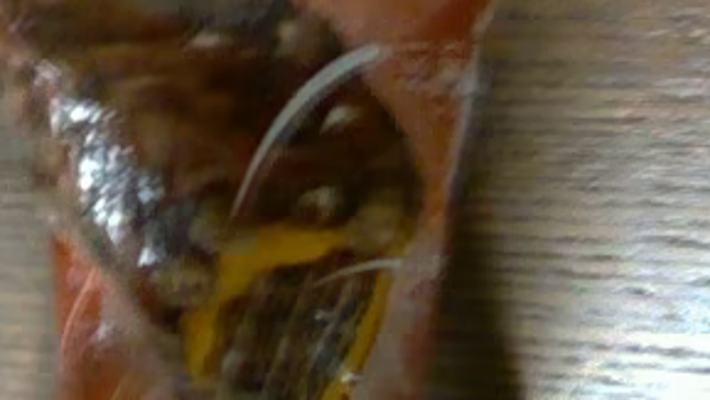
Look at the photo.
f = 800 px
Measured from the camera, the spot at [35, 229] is 9.2 centimeters away.
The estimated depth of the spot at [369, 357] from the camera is 7.6 centimeters.
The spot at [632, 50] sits 8.1 centimeters from the camera.
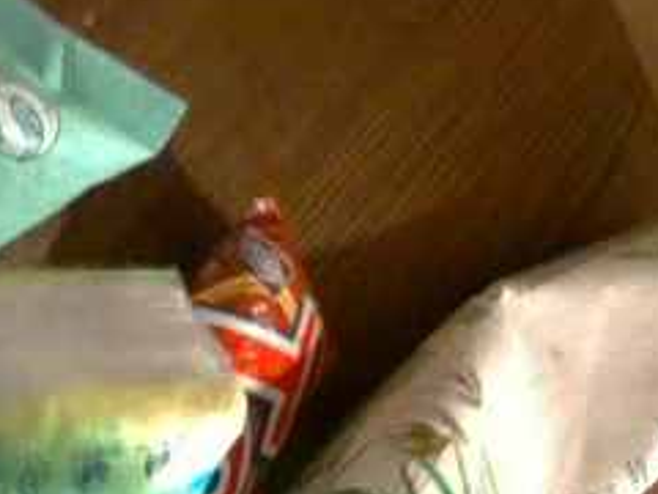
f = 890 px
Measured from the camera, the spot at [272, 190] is 21.4 centimeters away.
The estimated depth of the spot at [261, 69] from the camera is 21.4 centimeters.
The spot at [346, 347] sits 22.8 centimeters from the camera.
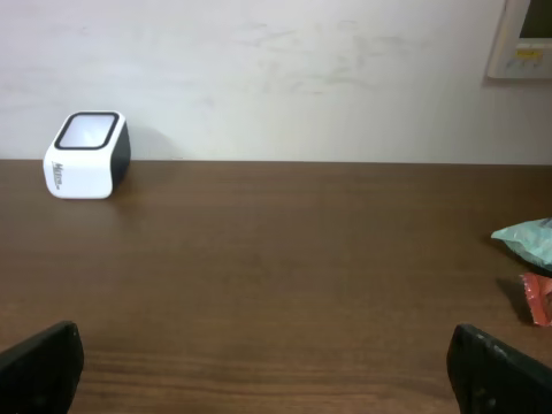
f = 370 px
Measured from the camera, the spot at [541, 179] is 59.3 centimeters away.
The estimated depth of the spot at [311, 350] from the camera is 29.8 centimeters.
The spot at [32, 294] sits 34.1 centimeters from the camera.
